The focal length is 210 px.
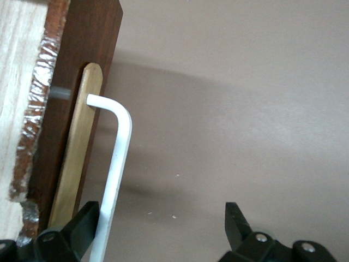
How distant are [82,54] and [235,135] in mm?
208

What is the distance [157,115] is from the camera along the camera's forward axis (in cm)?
28.3

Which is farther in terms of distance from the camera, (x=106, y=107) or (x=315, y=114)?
(x=315, y=114)

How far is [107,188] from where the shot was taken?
137mm

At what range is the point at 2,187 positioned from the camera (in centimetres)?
17.2

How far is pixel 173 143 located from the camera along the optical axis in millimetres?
281

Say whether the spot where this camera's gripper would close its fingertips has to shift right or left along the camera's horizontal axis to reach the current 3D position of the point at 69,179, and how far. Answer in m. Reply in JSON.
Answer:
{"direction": "left", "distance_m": 0.058}

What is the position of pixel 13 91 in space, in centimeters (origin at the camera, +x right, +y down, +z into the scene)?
(-13.3, -3.4, 17.1)

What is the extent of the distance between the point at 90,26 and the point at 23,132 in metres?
0.076

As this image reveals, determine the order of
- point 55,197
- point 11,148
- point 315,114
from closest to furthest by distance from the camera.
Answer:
point 55,197 < point 11,148 < point 315,114

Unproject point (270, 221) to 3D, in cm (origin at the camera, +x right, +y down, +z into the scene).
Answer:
(12.3, 11.5, 27.4)

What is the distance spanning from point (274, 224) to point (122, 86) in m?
0.271

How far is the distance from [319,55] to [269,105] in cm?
9.4

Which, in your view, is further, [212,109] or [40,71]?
[212,109]

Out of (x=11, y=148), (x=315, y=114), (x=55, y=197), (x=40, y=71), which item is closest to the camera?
(x=40, y=71)

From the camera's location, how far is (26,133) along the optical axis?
4.07 inches

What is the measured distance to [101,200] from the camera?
0.924 feet

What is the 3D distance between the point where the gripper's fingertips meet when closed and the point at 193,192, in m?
0.120

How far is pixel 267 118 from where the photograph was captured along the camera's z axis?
278 mm

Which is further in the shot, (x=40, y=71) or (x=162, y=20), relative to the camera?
(x=162, y=20)

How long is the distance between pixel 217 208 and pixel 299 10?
0.286 meters

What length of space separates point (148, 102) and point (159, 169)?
0.298 ft

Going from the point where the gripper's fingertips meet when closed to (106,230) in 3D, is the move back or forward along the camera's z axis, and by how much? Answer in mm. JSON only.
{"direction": "back", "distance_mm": 25}

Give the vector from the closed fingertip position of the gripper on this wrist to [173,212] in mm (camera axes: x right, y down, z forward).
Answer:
(7, 42, 114)

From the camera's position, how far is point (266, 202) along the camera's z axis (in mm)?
274

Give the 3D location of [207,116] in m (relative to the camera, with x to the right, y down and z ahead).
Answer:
(0.041, -0.022, 0.281)

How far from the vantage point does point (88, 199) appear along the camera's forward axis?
0.283 metres
